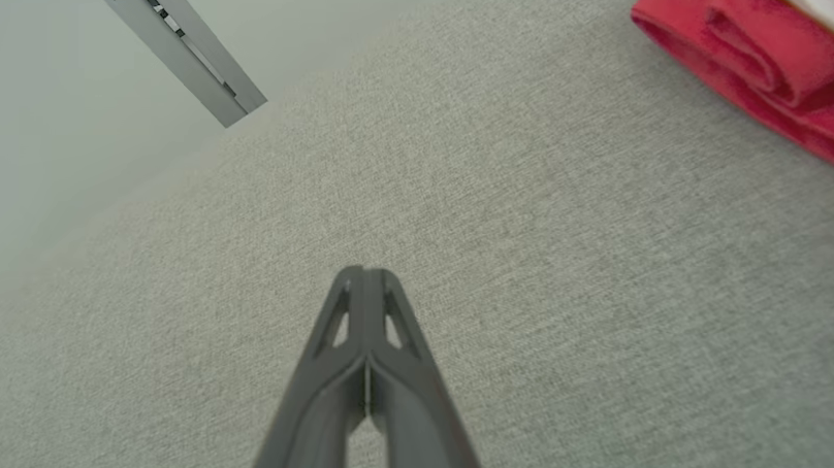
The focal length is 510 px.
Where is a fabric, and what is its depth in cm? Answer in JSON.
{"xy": [704, 13], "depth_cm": 15.4}
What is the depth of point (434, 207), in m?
0.210
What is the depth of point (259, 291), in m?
0.237
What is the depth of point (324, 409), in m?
0.070
